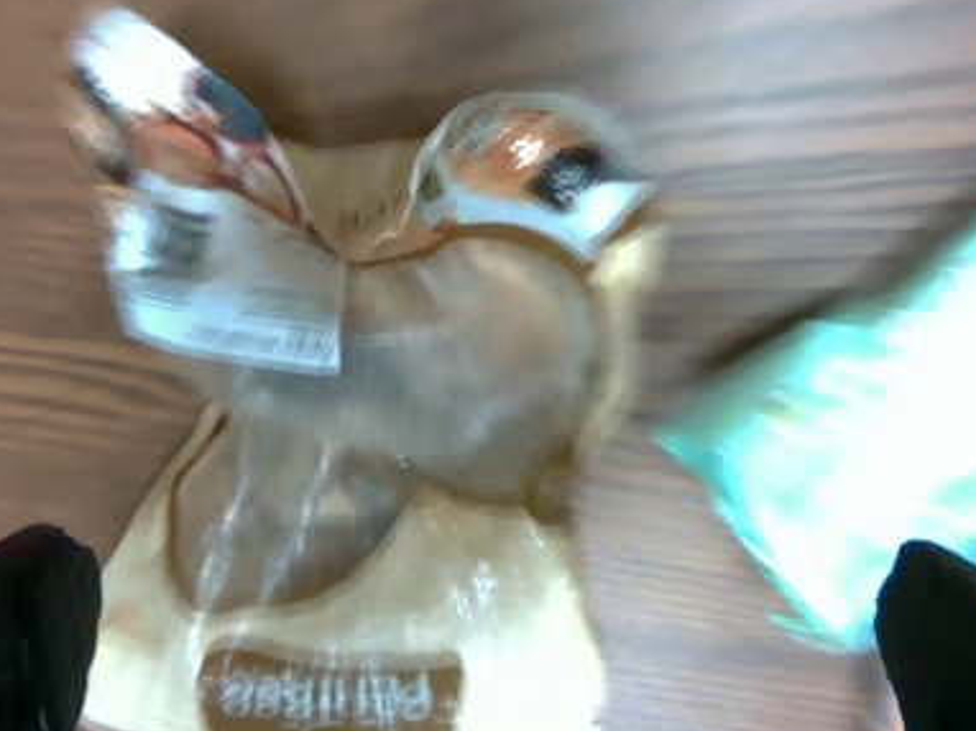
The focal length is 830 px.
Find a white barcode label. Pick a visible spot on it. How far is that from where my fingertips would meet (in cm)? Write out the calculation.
Where the fingertips would meet: at (473, 577), depth: about 9.5 cm
White barcode label: at (226, 279), depth: about 17.5 cm
Ahead = object depth - fingertip depth = 17.5 - 9.5 = 8.0 cm
Right of the fingertips: about -5.3 cm
Down from the fingertips: about -3.5 cm
Straight-line distance = sqrt(ahead^2 + right^2 + down^2) = sqrt(8.0^2 + (-5.3)^2 + (-3.5)^2) = 10.2 cm
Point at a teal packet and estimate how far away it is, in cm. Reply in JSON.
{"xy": [964, 417], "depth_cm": 19.8}
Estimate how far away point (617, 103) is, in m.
0.214
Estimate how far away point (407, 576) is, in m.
0.212
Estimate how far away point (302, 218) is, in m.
0.187
